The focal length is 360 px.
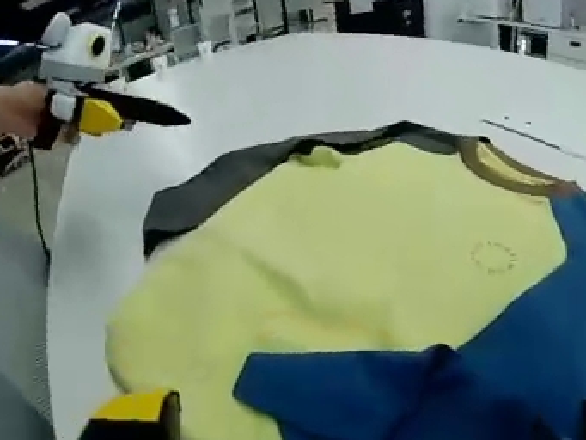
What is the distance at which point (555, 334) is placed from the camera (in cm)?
15.0

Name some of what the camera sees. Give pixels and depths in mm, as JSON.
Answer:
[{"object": "garment", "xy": [370, 308], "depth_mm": 207}]

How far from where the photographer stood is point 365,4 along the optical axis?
2782 mm

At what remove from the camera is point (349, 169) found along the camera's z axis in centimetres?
34.7

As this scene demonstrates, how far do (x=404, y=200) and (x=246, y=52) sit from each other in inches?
48.91

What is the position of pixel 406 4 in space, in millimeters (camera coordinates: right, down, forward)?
(736, -1576, 2195)

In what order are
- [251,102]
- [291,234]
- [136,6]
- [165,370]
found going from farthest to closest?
[136,6]
[251,102]
[291,234]
[165,370]

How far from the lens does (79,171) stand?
23.41 inches

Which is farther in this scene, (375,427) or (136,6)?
(136,6)

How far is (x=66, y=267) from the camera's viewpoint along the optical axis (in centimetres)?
34.2

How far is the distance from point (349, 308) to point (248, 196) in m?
0.157

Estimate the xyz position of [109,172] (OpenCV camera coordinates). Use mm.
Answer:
(-302, -75, 532)

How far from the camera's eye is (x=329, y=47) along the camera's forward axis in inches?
42.85

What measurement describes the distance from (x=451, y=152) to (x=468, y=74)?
39.2 centimetres

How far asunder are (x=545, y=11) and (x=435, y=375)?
250.3 cm

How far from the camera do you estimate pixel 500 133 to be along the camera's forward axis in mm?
388

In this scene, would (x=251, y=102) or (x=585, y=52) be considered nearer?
(x=251, y=102)

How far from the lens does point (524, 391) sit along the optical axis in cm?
12.8
